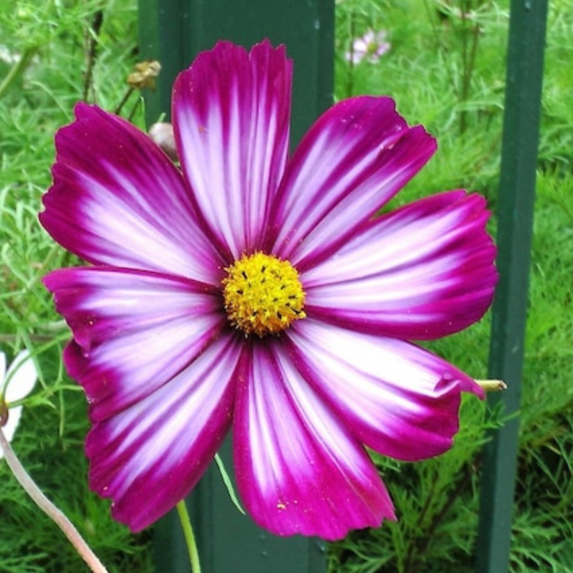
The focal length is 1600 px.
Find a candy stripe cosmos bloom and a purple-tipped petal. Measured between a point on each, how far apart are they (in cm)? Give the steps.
Candy stripe cosmos bloom: pixel (262, 299), depth ≈ 24.0 cm
Purple-tipped petal: pixel (233, 137), depth ≈ 24.7 cm
Difference across the image ≈ 2.5 cm
Depth difference = 24.7 - 24.0 = 0.7 cm
Straight-line distance = √(difference across the image² + depth difference²) = √(2.5² + 0.7²) = 2.6 cm
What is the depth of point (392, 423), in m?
0.245
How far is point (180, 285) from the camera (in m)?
0.240
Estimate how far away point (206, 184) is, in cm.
24.6
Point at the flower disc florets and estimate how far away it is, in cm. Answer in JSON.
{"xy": [263, 294], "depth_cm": 23.9}
